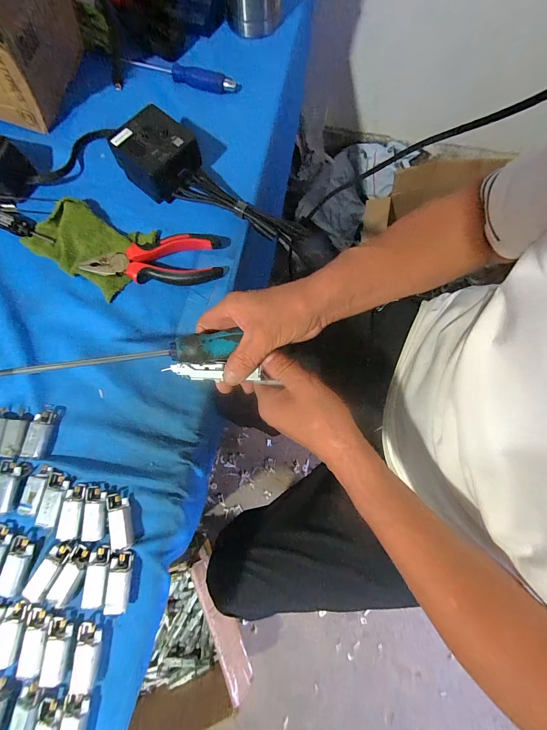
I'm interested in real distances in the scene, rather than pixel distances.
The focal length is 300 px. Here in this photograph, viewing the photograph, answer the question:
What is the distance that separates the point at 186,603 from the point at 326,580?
0.60 metres

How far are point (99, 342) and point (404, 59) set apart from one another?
2.885 feet

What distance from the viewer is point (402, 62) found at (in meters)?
0.68

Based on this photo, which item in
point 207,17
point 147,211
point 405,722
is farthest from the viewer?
point 405,722

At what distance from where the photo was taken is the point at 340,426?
0.25 metres

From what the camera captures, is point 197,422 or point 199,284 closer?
point 197,422

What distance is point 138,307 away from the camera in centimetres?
33.7

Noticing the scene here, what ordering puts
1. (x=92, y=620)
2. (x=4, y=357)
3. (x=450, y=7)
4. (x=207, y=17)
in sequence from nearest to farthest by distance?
(x=92, y=620) → (x=4, y=357) → (x=207, y=17) → (x=450, y=7)

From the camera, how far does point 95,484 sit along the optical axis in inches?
11.31

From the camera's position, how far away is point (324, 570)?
0.39 metres

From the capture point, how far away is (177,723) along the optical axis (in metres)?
0.63

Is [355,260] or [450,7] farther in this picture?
[450,7]

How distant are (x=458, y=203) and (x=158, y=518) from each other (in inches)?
17.13

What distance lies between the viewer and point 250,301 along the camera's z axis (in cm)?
27.3

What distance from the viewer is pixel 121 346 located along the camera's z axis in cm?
32.1

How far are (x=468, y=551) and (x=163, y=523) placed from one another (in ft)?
0.87

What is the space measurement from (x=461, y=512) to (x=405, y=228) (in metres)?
0.31

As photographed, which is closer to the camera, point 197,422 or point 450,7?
point 197,422

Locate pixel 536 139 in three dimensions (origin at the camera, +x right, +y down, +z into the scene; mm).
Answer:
(648, -558, 778)

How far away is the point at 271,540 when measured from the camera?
41.7cm

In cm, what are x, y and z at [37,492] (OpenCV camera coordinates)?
(-22.5, 12.1, 27.6)

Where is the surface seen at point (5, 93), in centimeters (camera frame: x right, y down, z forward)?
(-32.6, -32.9, 34.7)

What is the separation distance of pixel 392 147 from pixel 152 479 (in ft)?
3.17
